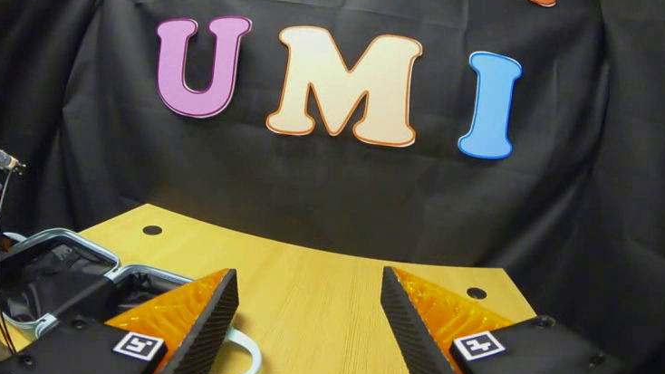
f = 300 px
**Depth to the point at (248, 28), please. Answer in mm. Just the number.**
670

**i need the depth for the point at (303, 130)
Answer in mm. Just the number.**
744

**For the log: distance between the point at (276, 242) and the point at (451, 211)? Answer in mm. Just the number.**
504

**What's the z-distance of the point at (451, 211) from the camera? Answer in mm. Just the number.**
770

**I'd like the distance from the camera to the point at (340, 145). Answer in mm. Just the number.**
754

